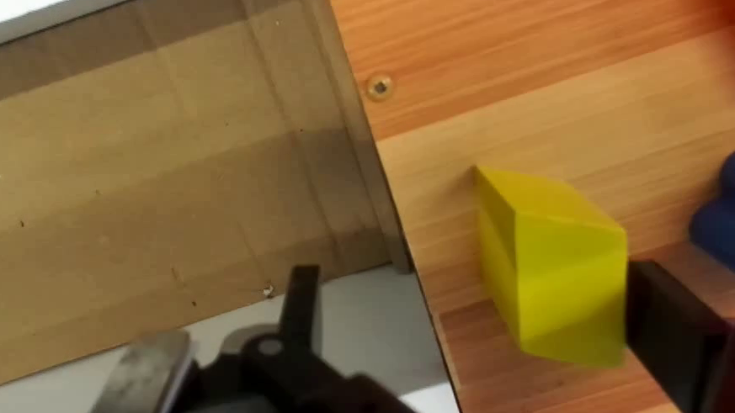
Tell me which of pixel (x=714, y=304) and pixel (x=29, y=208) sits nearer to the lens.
pixel (x=714, y=304)

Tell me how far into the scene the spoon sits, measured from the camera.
not in frame

